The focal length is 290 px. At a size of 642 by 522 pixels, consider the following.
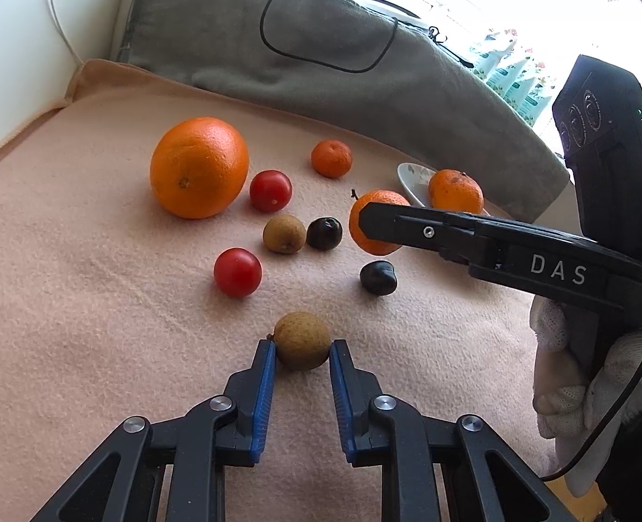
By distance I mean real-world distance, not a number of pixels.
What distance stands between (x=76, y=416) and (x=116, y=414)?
0.061ft

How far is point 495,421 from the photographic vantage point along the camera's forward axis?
149 mm

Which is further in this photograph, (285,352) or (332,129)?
(332,129)

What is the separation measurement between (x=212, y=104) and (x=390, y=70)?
0.751ft

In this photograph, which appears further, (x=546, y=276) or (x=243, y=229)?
(x=243, y=229)

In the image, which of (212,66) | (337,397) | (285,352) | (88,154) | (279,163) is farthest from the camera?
(212,66)

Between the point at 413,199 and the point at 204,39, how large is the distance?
1.040ft

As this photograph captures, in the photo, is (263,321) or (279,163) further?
(279,163)

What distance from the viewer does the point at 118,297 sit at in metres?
0.111

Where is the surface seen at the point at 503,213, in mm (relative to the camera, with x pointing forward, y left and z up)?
(495, -369, 99)

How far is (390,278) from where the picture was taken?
0.176m

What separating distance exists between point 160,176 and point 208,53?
26.3 cm

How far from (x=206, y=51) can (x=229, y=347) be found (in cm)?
35.6

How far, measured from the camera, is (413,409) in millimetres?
74

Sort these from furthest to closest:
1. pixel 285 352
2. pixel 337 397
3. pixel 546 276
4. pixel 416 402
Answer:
pixel 416 402, pixel 285 352, pixel 337 397, pixel 546 276

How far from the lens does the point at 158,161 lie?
137 millimetres

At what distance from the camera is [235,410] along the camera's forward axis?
0.238 feet

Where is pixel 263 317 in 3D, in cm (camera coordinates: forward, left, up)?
(14.2, 2.9, -2.8)

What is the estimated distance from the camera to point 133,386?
90 millimetres

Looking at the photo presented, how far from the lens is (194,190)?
14.4cm

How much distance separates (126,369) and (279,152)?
24.1 centimetres

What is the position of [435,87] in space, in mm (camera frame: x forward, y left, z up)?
(318, -158, 235)

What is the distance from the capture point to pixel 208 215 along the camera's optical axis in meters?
0.165
